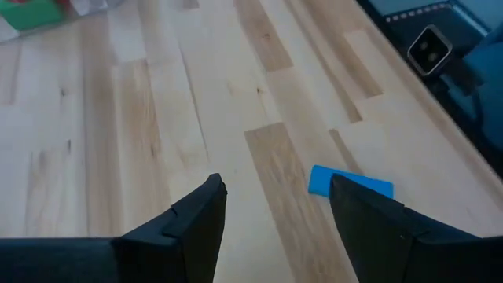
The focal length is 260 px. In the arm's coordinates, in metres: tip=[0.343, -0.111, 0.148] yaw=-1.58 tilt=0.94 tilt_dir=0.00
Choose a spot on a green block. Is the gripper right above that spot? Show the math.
Green block: pixel (28, 15)
Going straight down, the gripper lands at: (268, 252)
Error right in the picture ≈ -0.308 m
Error up in the picture ≈ 0.280 m
Picture right, in the arm's axes = (cos(yaw), sin(yaw)) = (cos(-1.58), sin(-1.58)) = (-0.009, -1.000)
Picture up, in the arm's axes = (-sin(yaw), cos(yaw)) = (1.000, -0.009)
Move = error right * picture right + error up * picture up = -0.308 * (-0.009, -1.000) + 0.280 * (1.000, -0.009) = (0.283, 0.305) m
Goal = tip + move = (0.343, -0.111) + (0.283, 0.305) = (0.626, 0.194) m
Distance to move = sqrt(0.283^2 + 0.305^2) = 0.416 m
Lined up (within 0.02 m)? 0.416 >= 0.02, so no
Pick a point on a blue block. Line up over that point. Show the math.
Blue block: pixel (322, 173)
Going straight down, the gripper lands at: (268, 252)
Error right in the picture ≈ 0.052 m
Error up in the picture ≈ 0.066 m
Picture right, in the arm's axes = (cos(yaw), sin(yaw)) = (cos(-1.58), sin(-1.58)) = (-0.009, -1.000)
Picture up, in the arm's axes = (-sin(yaw), cos(yaw)) = (1.000, -0.009)
Move = error right * picture right + error up * picture up = 0.052 * (-0.009, -1.000) + 0.066 * (1.000, -0.009) = (0.066, -0.053) m
Goal = tip + move = (0.343, -0.111) + (0.066, -0.053) = (0.409, -0.164) m
Distance to move = sqrt(0.066^2 + (-0.053)^2) = 0.085 m
Already lined up (within 0.02 m)? 0.085 >= 0.02, so no
